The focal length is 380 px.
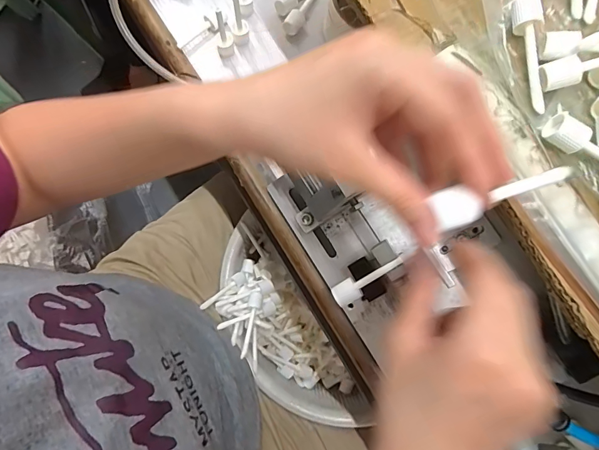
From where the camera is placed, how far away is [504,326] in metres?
0.175

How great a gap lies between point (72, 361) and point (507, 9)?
14.26 inches

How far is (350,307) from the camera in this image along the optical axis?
0.361m

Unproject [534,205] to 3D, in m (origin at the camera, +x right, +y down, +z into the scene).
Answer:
(0.142, -0.012, 0.231)

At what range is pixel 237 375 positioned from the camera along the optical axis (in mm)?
417

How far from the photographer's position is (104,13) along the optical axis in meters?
0.804

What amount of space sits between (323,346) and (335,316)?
224 mm

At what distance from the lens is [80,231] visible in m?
0.668

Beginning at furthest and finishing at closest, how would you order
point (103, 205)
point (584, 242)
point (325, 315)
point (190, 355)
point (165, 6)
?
point (103, 205), point (165, 6), point (325, 315), point (190, 355), point (584, 242)

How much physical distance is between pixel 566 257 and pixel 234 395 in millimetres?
319

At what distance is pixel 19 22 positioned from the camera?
1150mm

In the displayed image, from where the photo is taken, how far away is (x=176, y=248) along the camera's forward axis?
1.712ft

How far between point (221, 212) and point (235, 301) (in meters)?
0.137

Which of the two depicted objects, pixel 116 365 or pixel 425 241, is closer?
pixel 425 241

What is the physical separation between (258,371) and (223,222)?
21.5cm

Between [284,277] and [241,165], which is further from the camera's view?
[284,277]

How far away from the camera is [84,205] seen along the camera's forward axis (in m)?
0.690

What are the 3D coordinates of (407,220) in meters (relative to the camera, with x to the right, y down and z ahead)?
(0.049, -0.002, 0.176)

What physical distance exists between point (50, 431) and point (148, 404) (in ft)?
0.184

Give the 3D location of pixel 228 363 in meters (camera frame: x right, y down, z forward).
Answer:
(-0.076, 0.148, 0.416)

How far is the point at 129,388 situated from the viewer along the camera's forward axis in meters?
0.236

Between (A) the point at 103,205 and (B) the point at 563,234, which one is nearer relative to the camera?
(B) the point at 563,234

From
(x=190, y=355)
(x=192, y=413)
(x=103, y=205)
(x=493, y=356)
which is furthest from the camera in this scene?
(x=103, y=205)
